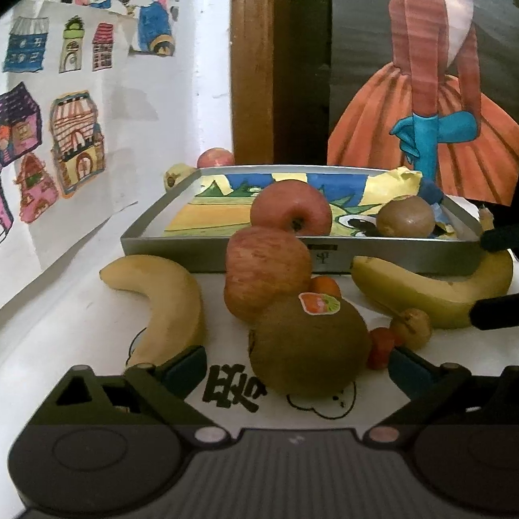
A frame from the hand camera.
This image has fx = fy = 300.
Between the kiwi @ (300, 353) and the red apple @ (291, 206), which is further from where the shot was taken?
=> the red apple
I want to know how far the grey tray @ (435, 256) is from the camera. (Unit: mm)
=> ~238mm
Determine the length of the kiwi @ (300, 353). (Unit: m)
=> ~0.063m
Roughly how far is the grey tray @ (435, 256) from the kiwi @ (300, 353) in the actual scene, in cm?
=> ~16.6cm
